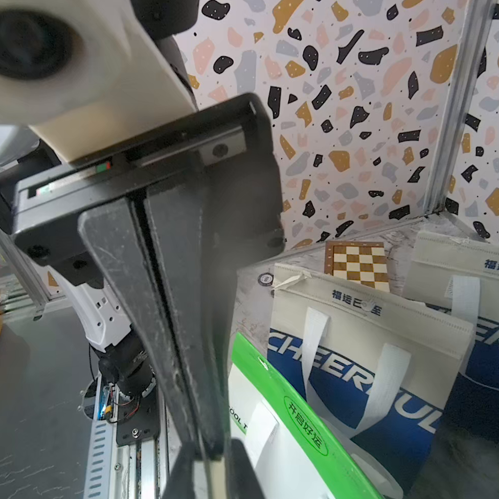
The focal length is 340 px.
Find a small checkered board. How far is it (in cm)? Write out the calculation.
Position in the image: (354, 259)
Opposite edges: (325, 264), (386, 267)
Size in pixels = sqrt((386 - 325)^2 + (267 - 264)^2) = 61 px
Physical size ≈ 11.9 cm
Depth = focal length * physical size / size in pixels = 340 * 11.9 / 61 = 66.3 cm
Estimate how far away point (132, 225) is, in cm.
10.6
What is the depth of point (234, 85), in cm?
67.4
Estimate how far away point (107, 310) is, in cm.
49.8
